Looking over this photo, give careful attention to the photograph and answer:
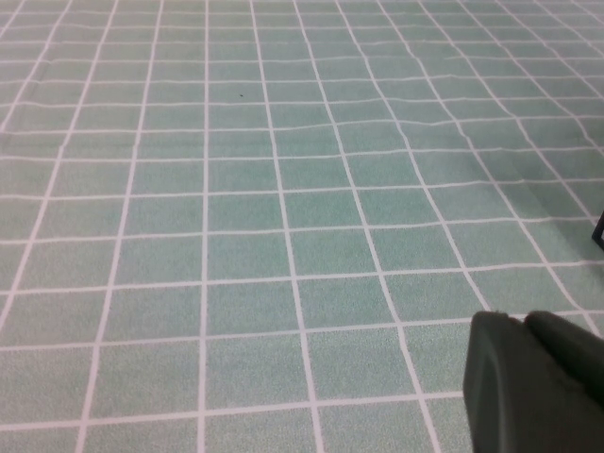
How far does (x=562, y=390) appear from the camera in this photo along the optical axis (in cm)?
8.2

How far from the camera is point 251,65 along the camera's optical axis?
1.642 ft

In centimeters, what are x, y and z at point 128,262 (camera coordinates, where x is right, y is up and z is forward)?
(-9.1, -1.3, 30.6)

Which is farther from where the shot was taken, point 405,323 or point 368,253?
point 368,253

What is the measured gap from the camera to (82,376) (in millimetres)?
251

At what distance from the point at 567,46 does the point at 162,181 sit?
0.432 m

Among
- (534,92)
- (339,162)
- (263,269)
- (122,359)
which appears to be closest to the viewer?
(122,359)

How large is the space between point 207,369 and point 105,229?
116 millimetres

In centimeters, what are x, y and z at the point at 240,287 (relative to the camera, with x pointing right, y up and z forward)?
(-3.0, -2.5, 29.6)

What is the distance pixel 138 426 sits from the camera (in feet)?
0.768

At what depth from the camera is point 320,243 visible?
32.6 cm

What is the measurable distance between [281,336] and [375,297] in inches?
2.16

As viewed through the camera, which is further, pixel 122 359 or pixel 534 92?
pixel 534 92

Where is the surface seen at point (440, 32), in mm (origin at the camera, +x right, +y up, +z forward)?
(142, 208, 579)

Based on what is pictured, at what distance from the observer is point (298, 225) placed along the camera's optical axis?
337 mm

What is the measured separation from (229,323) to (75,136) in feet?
0.670

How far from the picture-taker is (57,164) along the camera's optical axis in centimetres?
37.1

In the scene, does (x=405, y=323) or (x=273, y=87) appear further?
(x=273, y=87)

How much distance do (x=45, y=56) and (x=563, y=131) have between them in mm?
427

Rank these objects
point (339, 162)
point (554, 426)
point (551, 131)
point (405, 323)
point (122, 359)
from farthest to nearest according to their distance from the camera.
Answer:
point (551, 131)
point (339, 162)
point (405, 323)
point (122, 359)
point (554, 426)

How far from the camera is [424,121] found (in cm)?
43.9

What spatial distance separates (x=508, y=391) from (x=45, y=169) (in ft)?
1.150

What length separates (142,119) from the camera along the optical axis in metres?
0.421
